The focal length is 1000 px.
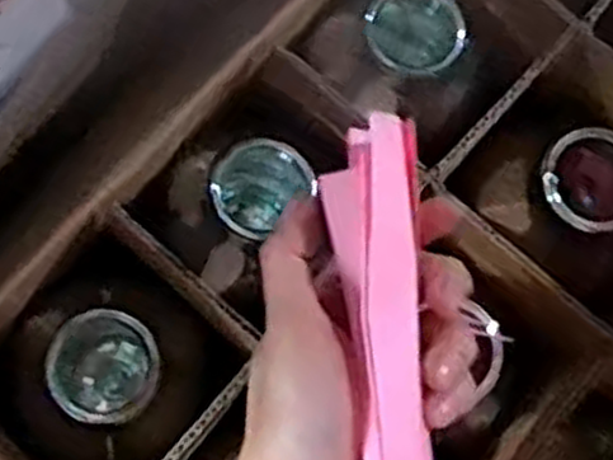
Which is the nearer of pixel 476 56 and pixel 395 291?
pixel 395 291

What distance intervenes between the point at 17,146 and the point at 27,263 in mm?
162

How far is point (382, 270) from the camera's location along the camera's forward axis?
0.355 metres

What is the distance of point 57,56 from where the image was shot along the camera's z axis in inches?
22.66

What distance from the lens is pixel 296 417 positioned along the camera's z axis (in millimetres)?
355

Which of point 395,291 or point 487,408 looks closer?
point 395,291

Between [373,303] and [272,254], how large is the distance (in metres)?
0.041

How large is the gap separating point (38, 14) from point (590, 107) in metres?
0.288

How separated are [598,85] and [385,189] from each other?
0.224 m

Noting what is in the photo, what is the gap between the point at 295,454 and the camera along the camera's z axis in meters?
0.353

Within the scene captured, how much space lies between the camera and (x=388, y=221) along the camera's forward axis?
0.356 metres

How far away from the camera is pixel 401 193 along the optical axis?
0.362 m

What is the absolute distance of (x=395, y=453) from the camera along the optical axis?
13.97 inches

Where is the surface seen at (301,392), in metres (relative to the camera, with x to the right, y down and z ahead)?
(-0.002, 0.057, 0.356)

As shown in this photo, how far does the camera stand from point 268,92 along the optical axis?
1.791ft

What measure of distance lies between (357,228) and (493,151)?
214mm

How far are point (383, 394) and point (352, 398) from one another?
0.037ft

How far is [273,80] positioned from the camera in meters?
0.533

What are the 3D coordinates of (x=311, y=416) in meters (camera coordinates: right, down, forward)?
(0.001, 0.065, 0.355)

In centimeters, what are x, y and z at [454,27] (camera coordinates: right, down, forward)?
(7.3, -10.0, 50.0)
